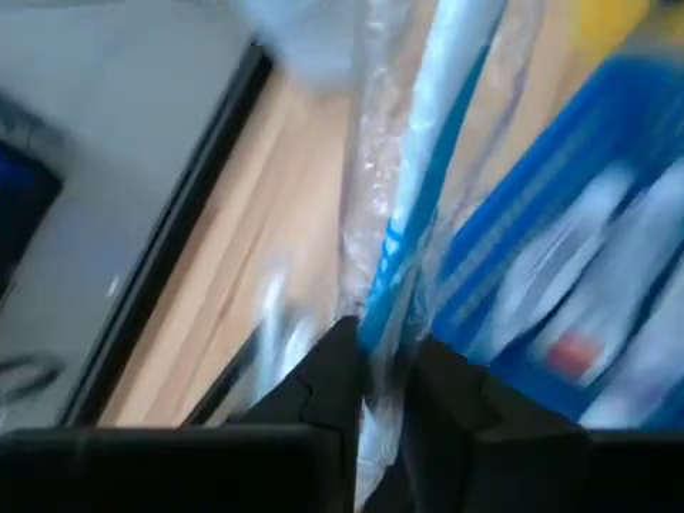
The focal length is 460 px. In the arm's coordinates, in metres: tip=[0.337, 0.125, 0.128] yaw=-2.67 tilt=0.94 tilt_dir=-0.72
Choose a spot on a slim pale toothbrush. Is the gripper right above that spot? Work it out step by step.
Slim pale toothbrush: pixel (423, 187)
Where the gripper would land: (482, 422)
Error right in the picture ~ 0.022 m (as if seen from straight overhead; perspective puts the point's pixel left of the landing spot)
Error up in the picture ~ 0.015 m
Picture right, in the arm's axes = (cos(yaw), sin(yaw)) = (cos(-2.67), sin(-2.67)) = (-0.891, -0.454)
Picture up, in the arm's axes = (-sin(yaw), cos(yaw)) = (0.454, -0.891)
Move = error right * picture right + error up * picture up = 0.022 * (-0.891, -0.454) + 0.015 * (0.454, -0.891) = (-0.013, -0.023) m
Target = tip + move = (0.337, 0.125) + (-0.013, -0.023) = (0.324, 0.102) m
Length of the move = sqrt((-0.013)**2 + (-0.023)**2) = 0.026 m
Lined up (within 0.02 m)? 0.026 >= 0.02, so no
